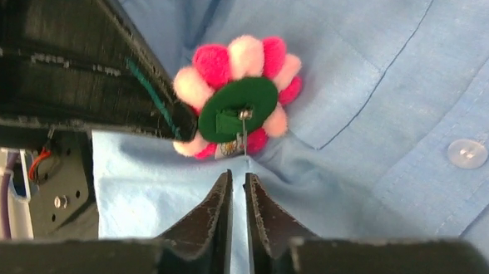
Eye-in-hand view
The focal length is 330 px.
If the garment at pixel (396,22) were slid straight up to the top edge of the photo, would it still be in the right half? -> yes
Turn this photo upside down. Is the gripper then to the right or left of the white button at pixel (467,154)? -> right
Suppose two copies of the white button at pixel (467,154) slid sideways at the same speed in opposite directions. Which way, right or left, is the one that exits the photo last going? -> left
